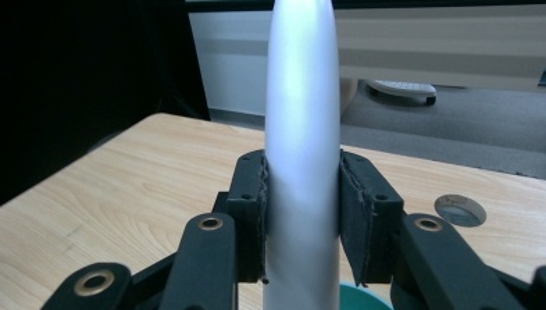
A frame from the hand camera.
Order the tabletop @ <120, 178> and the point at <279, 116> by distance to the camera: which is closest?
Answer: the point at <279, 116>
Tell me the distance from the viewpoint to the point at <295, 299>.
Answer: ~8.9 cm
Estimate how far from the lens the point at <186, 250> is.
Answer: ~6.0 cm
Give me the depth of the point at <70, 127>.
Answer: ~102.2 cm
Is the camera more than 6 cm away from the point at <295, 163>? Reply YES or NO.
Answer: YES
